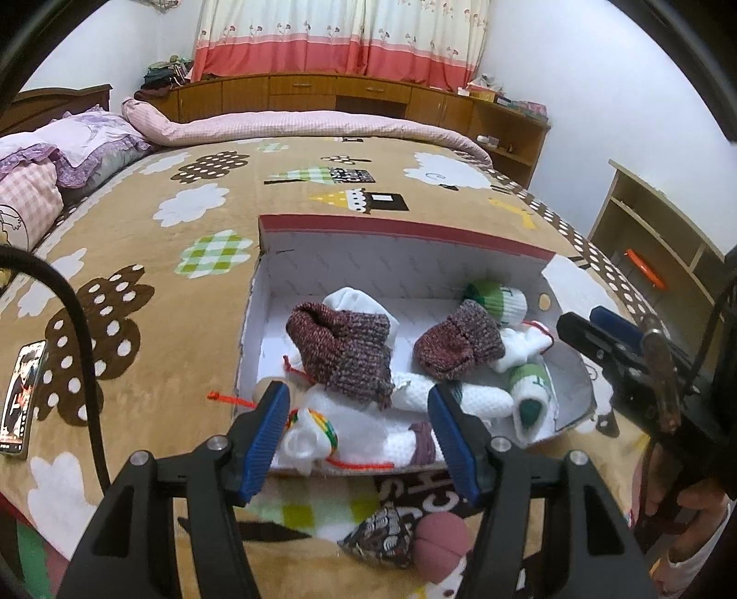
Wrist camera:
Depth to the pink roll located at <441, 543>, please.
12 centimetres
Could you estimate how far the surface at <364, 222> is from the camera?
20 centimetres
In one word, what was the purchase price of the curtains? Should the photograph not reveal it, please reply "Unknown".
Unknown
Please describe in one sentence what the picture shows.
The picture shows a gripper with black and blue jaws in front of an open box of bundled fabric items, which rests on a bed with a patterned brown covering in a room with wooden furniture and curtains.
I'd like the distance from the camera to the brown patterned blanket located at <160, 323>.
23 centimetres
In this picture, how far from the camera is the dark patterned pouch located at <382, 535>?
13 centimetres
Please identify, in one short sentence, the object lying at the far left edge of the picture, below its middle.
It is a mobile phone with its screen lit.
